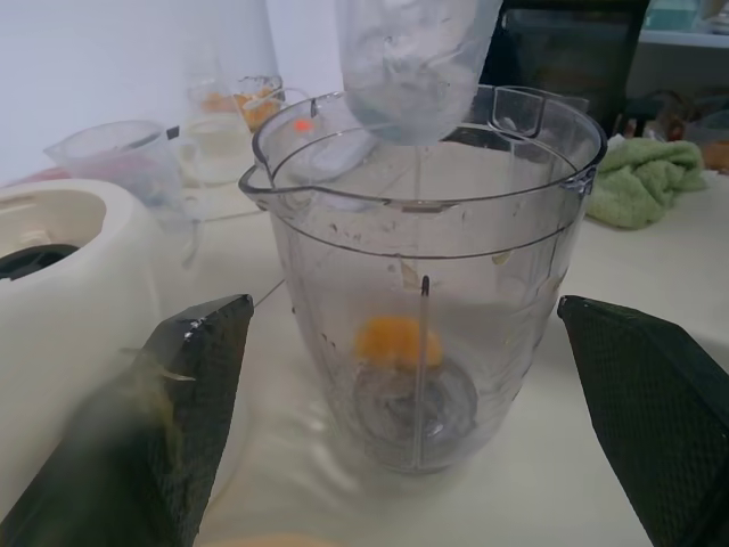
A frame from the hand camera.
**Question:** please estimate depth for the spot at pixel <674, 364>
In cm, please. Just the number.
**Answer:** 6.6

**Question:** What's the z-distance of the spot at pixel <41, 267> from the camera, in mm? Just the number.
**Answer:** 190

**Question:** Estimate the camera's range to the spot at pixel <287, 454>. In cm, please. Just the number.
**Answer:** 25.8

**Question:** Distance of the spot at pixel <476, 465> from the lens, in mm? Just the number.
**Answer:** 247

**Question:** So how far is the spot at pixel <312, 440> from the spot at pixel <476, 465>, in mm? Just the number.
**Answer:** 94

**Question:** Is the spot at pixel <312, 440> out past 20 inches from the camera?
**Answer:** no

